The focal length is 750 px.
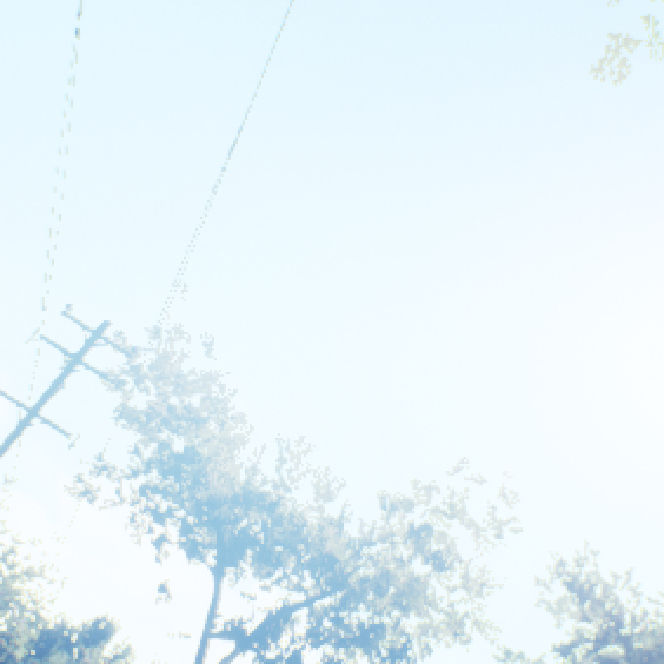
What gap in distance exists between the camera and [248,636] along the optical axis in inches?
895

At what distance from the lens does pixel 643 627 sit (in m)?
39.7

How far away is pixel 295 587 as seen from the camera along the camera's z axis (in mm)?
30510

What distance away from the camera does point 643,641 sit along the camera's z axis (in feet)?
129

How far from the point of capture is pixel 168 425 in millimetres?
27208

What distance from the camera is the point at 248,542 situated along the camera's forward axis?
27617 millimetres
